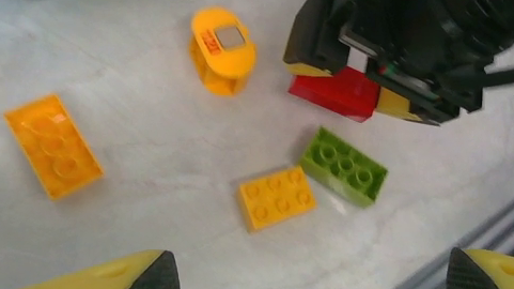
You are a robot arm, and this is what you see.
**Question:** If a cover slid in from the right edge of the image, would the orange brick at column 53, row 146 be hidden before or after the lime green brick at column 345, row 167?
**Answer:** after

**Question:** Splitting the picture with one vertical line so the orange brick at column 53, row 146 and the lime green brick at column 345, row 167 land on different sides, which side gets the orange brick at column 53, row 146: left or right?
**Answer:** left

